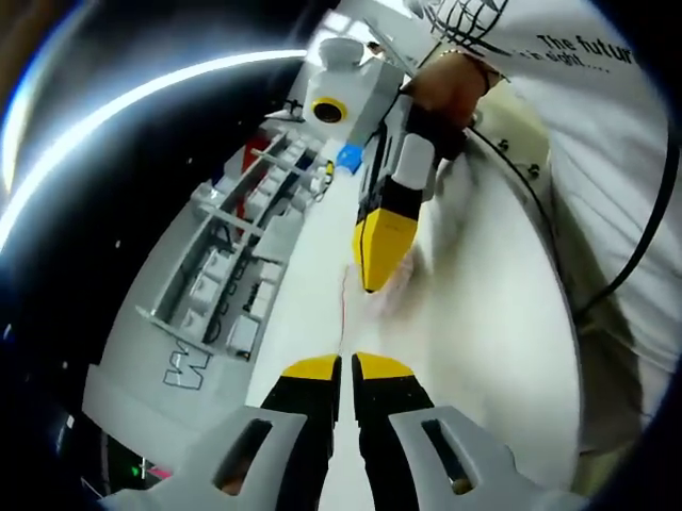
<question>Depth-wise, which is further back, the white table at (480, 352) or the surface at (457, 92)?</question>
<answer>surface at (457, 92)</answer>
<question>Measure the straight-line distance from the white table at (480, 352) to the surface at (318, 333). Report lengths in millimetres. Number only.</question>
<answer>289</answer>
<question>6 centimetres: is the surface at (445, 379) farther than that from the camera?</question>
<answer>yes</answer>
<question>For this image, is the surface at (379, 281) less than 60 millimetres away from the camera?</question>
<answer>no</answer>
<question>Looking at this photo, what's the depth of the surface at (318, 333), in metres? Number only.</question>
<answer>0.351</answer>
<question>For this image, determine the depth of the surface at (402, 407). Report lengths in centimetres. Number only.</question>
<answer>6.2</answer>
